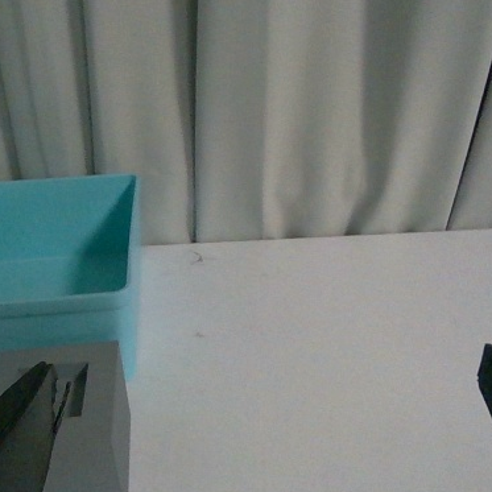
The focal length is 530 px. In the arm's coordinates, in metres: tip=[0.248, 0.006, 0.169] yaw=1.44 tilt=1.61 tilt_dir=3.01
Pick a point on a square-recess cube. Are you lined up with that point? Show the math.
Square-recess cube: pixel (83, 450)
Where the gripper would land if lowered straight down: below the picture
Gap right in the picture ≈ -0.086 m
Gap up in the picture ≈ 0.140 m
Picture right, in the arm's axes = (cos(yaw), sin(yaw)) = (cos(1.44), sin(1.44)) = (0.130, 0.991)
Picture up, in the arm's axes = (-sin(yaw), cos(yaw)) = (-0.991, 0.130)
Move = gap right * picture right + gap up * picture up = -0.086 * (0.130, 0.991) + 0.140 * (-0.991, 0.130) = (-0.150, -0.067) m
New position = tip + move = (0.248, 0.006) + (-0.150, -0.067) = (0.098, -0.061) m
Distance to move = sqrt((-0.150)^2 + (-0.067)^2) = 0.164 m
Lined up (within 0.02 m)? 0.164 >= 0.02, so no
